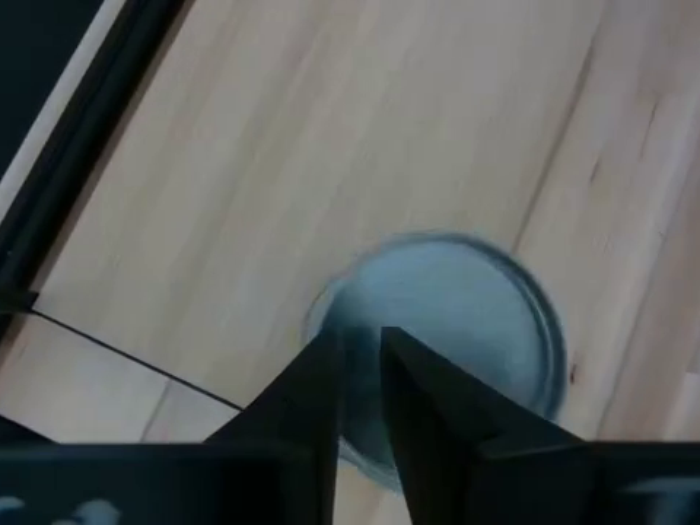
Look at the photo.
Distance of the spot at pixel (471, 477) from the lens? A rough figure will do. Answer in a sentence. It's 2 inches away.
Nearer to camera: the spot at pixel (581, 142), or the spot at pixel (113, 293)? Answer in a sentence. The spot at pixel (113, 293) is the nearer one.
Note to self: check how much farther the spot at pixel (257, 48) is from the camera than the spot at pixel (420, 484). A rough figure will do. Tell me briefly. Close to 6 inches.
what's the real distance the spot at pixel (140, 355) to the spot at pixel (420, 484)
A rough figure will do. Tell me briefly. roughly 7 inches
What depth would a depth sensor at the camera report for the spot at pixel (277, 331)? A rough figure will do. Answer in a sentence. The camera is 9 inches from the spot at pixel (277, 331).
